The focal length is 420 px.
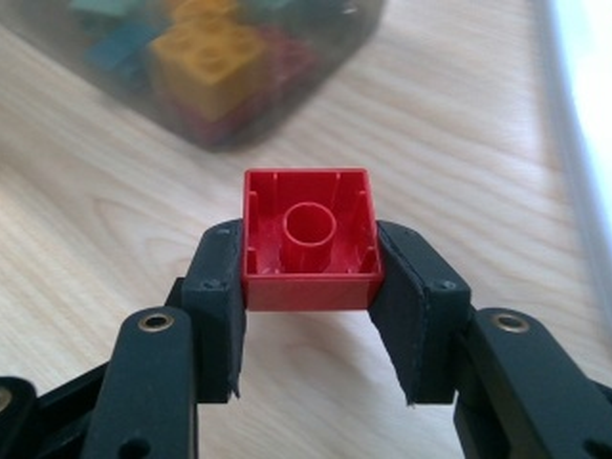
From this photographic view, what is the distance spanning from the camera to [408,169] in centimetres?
16.9

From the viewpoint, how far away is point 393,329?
0.09 meters

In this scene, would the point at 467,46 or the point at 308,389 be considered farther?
the point at 467,46

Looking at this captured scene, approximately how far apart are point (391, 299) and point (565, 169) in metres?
0.12

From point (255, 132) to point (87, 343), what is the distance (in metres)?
0.10

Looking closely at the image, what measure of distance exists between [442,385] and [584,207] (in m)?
0.11

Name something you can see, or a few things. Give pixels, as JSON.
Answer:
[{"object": "red brick", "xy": [308, 238]}]

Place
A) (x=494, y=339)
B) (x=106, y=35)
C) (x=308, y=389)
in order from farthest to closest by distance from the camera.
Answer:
1. (x=106, y=35)
2. (x=308, y=389)
3. (x=494, y=339)

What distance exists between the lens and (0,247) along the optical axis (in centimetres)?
15.1

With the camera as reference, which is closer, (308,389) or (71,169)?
(308,389)

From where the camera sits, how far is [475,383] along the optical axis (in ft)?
0.23

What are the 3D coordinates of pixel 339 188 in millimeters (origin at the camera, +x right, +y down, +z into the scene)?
(9, -11, 110)

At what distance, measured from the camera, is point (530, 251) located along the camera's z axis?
0.15m

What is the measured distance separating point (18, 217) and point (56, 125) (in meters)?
0.05

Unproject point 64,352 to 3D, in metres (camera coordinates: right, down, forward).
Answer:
(-0.080, 0.041, 0.131)

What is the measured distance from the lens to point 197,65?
0.466 ft

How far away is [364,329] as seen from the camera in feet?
0.45

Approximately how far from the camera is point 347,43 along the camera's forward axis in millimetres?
189
